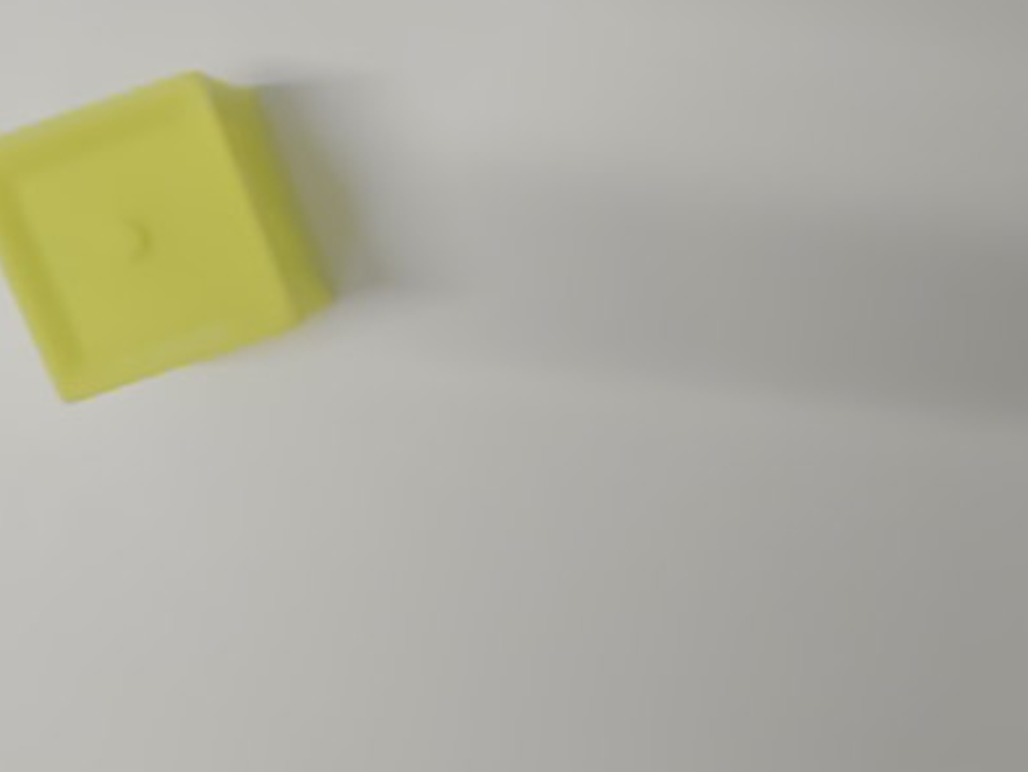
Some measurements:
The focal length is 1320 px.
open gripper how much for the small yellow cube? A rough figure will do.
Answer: roughly 7 centimetres
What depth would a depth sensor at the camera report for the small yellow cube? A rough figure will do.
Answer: roughly 28 centimetres
